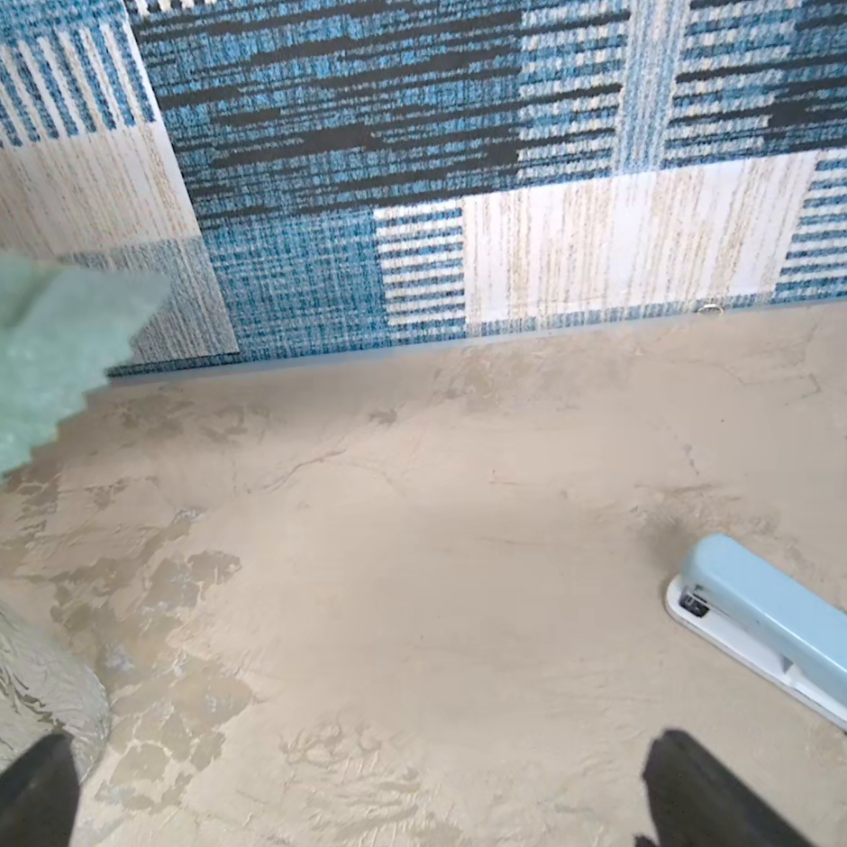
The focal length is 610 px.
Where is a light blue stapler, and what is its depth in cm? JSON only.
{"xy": [783, 632], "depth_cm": 28.4}
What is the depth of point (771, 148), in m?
0.438
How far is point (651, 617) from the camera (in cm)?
33.9
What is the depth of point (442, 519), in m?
0.402
